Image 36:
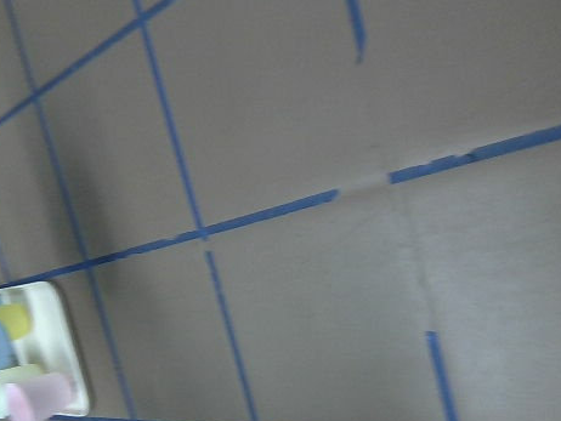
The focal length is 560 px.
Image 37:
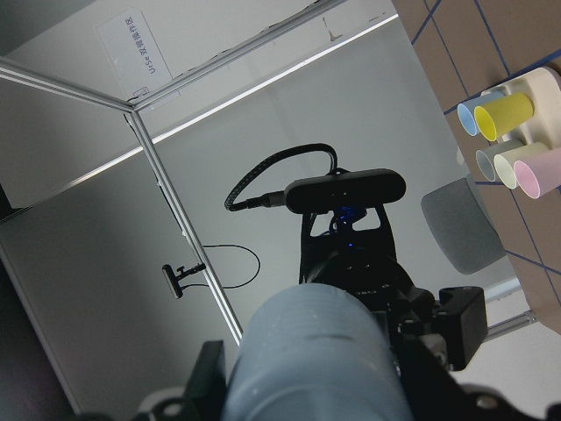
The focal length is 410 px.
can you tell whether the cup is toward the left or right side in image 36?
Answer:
left
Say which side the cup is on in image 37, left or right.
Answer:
right
